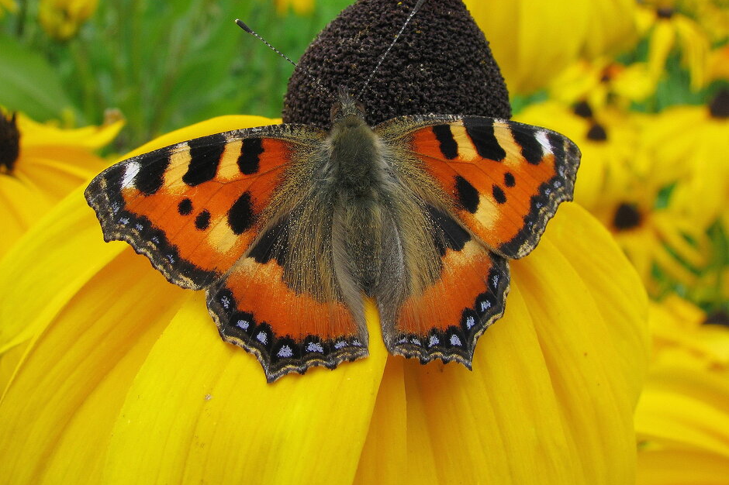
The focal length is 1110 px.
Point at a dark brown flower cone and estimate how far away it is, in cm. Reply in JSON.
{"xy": [411, 63], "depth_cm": 11.2}
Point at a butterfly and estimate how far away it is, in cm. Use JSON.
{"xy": [343, 229], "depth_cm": 11.4}
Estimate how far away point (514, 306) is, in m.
0.104
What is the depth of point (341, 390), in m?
0.094
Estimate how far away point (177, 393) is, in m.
0.094
